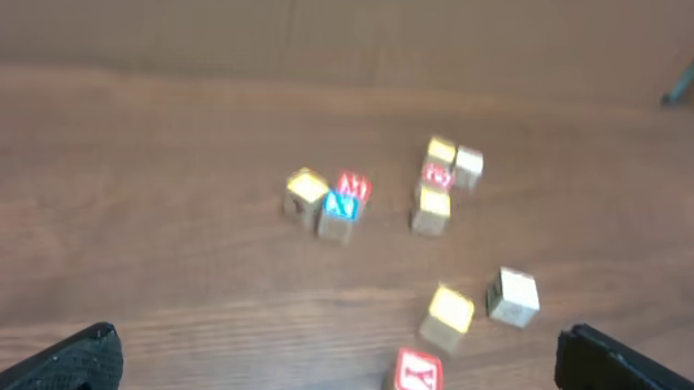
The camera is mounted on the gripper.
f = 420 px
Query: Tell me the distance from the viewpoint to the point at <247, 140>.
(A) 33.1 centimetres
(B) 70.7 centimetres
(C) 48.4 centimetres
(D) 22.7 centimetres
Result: C
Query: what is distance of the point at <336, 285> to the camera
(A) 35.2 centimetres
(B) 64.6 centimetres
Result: A
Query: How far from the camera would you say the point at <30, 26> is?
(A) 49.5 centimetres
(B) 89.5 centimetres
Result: A
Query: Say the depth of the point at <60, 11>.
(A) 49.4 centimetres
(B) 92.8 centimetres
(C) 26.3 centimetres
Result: A
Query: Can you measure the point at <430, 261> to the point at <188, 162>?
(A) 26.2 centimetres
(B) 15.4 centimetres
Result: A
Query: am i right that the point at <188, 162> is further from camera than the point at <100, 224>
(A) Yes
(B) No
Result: A
